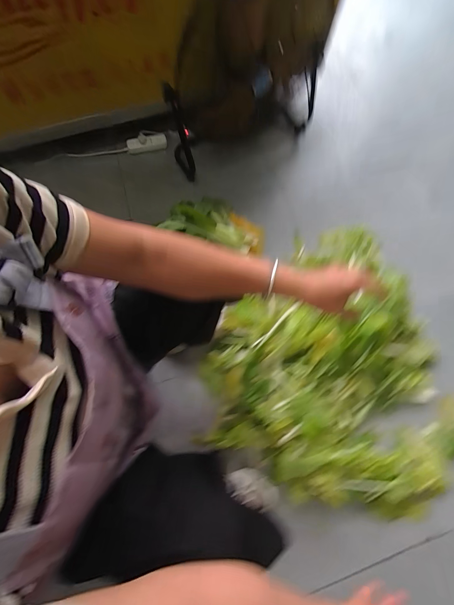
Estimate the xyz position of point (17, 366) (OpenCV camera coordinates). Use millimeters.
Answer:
(-170, 52, 211)

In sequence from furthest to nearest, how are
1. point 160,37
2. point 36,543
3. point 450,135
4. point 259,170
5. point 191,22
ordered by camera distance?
point 450,135 > point 259,170 > point 160,37 > point 191,22 > point 36,543

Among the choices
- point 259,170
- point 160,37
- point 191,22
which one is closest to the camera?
point 191,22

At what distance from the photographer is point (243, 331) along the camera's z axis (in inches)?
30.85

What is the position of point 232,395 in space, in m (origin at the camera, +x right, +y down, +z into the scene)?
(0.015, 0.262, 0.735)

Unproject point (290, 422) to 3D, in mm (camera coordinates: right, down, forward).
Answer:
(168, 318, 688)

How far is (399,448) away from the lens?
74.4cm

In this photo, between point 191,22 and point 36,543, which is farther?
point 191,22

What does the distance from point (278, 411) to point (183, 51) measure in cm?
104.5

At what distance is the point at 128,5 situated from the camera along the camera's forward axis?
656 mm

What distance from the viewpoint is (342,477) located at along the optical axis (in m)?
0.662

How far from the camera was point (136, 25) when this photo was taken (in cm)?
69.6

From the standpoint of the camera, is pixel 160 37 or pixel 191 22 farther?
pixel 160 37

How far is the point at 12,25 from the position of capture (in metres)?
0.652

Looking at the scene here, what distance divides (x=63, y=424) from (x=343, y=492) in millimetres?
747

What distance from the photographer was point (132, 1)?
2.132ft

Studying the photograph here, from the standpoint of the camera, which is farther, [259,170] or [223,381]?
[259,170]

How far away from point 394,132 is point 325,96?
1.399 feet

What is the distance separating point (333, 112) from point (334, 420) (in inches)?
51.95

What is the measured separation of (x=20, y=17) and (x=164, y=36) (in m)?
0.349

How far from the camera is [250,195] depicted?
1.039 metres

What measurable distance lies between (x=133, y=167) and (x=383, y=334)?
1071 millimetres

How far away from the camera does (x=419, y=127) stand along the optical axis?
130.5cm
